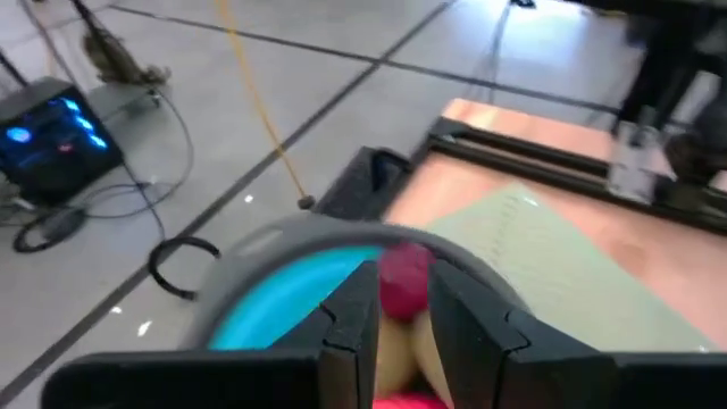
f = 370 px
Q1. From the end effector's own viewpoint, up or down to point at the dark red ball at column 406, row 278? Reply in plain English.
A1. Direction: down.

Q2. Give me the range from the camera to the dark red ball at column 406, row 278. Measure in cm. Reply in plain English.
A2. Around 21.0 centimeters.

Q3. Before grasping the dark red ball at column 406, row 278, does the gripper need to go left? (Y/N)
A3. N.

